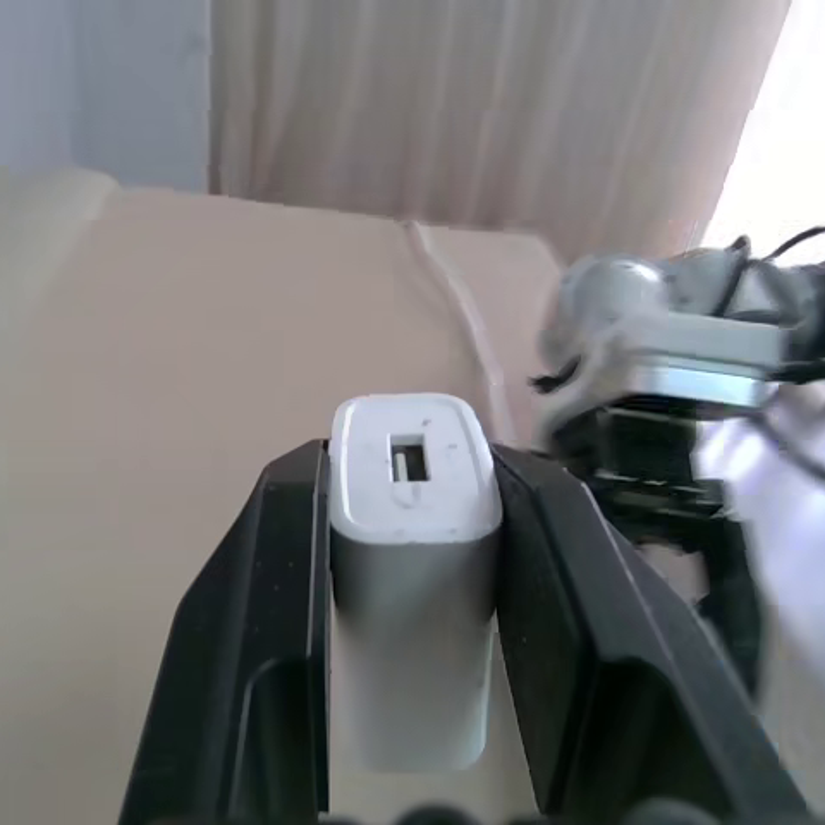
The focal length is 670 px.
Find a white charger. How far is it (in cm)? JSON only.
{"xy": [416, 507], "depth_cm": 8.2}
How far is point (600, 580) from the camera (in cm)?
6.4
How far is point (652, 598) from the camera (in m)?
0.064
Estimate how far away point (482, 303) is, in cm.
52.3
